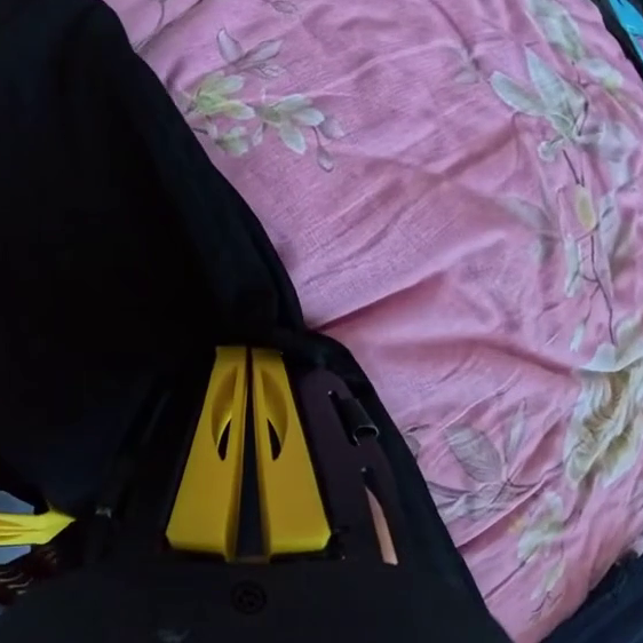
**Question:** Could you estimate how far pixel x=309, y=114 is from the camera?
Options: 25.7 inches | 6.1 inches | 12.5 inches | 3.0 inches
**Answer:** 6.1 inches

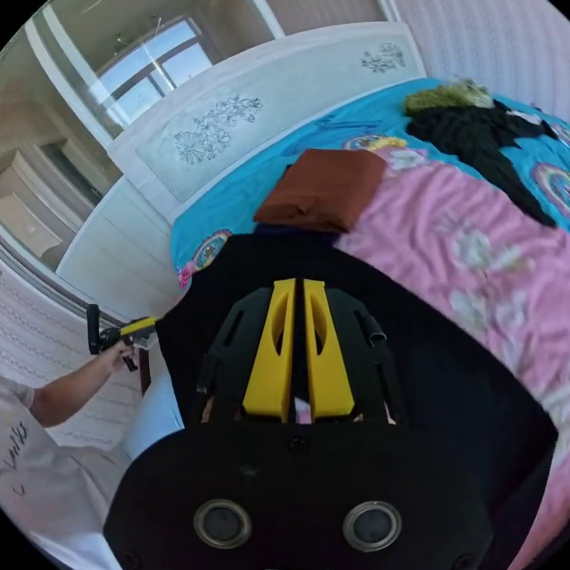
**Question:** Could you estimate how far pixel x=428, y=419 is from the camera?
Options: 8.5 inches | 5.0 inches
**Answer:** 8.5 inches

